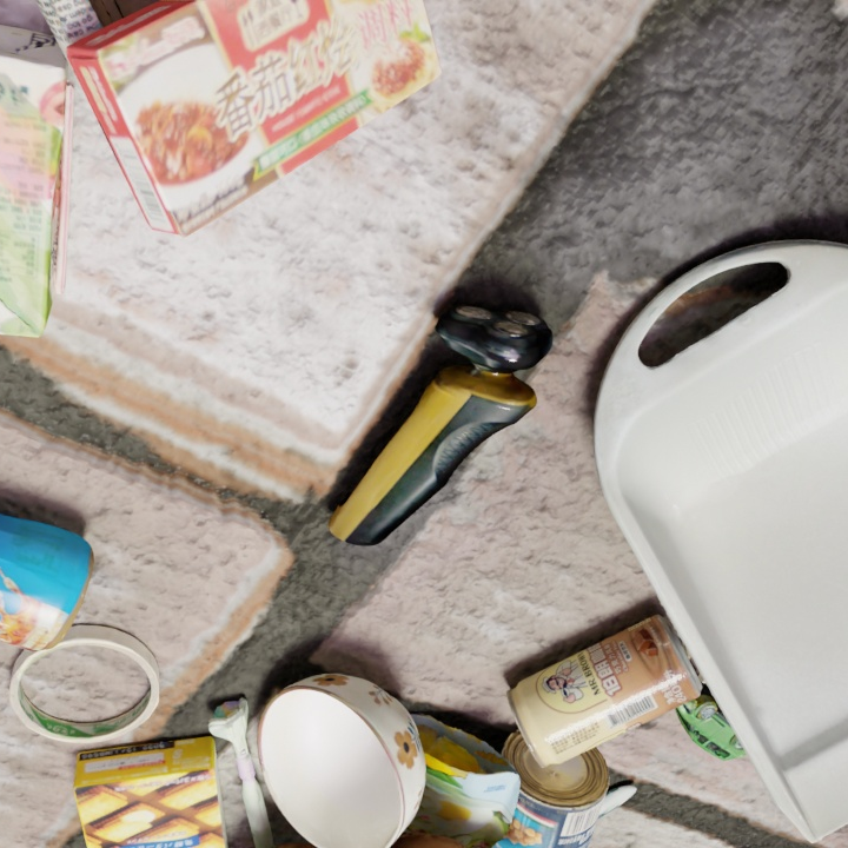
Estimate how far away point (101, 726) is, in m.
0.64
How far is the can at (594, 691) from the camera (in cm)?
70.3
